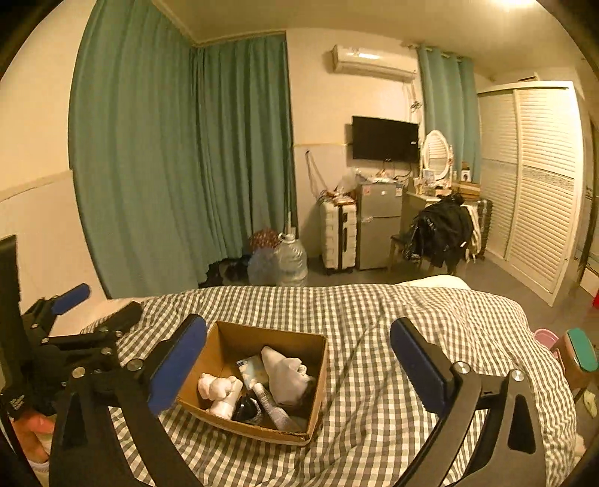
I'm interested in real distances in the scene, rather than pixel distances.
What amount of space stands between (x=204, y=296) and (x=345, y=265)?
63.22 inches

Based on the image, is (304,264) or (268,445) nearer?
(268,445)

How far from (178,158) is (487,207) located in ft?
10.127

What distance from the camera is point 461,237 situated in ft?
3.762

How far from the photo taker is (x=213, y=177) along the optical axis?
83.55 inches

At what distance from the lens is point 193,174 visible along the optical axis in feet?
6.358

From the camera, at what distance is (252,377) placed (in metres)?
0.400

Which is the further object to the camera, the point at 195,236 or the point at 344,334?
the point at 195,236

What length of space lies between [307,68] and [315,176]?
1.167 m

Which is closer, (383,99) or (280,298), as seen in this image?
(280,298)

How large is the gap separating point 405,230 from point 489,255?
1241 mm

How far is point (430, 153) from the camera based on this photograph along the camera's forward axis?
2019 millimetres

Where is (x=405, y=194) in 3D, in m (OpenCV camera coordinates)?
(1.066, -0.558, 2.092)

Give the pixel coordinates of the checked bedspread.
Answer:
[411, 311]

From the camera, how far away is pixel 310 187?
225.0 cm

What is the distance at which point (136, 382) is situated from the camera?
2.09 inches

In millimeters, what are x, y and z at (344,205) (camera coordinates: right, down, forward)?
(379, -375, 1865)

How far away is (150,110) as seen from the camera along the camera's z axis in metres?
1.097
